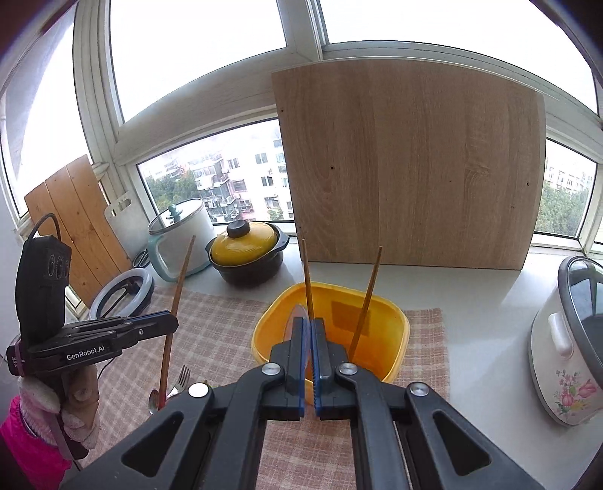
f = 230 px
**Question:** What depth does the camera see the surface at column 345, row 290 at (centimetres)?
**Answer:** 25.3 cm

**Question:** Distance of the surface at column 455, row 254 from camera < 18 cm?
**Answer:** no

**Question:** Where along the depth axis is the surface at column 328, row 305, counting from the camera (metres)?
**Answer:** 0.278 m

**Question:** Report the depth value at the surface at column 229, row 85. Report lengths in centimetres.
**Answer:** 36.7 cm

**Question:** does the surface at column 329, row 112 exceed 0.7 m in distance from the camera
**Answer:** no

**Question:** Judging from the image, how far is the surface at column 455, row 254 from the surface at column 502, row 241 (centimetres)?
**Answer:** 12.3 cm

